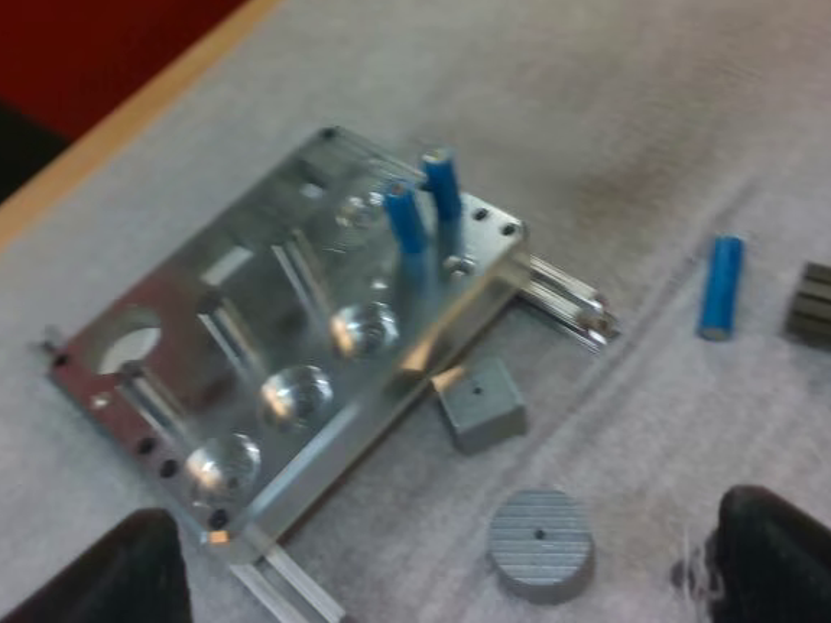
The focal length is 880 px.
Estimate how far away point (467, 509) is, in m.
0.471
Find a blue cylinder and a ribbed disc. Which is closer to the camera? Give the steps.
Blue cylinder: pixel (717, 318), depth ≈ 48.9 cm
Ribbed disc: pixel (541, 544), depth ≈ 42.1 cm
Compare the depths: 42.1 < 48.9
Closer: ribbed disc
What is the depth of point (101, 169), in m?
0.729
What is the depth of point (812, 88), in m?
0.594
